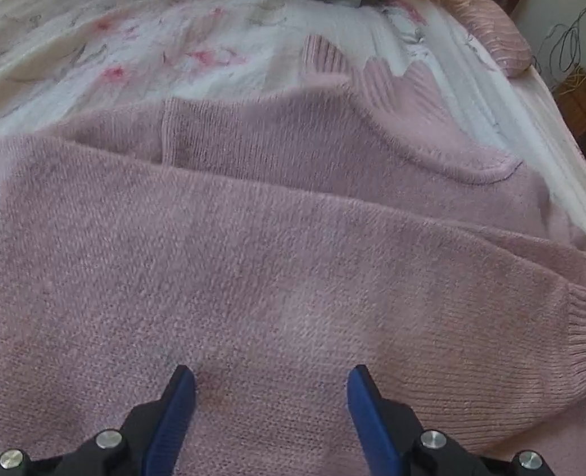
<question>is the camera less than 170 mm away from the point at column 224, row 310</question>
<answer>yep</answer>
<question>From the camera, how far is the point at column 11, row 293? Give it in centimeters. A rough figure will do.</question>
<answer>roughly 10 cm</answer>
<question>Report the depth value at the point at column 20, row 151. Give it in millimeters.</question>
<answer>roughly 115 mm</answer>
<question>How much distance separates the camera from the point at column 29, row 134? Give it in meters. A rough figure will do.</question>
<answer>roughly 0.12 m</answer>
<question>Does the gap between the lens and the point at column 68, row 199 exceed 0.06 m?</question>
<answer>yep</answer>
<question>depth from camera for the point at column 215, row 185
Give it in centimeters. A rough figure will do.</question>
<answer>roughly 15 cm</answer>
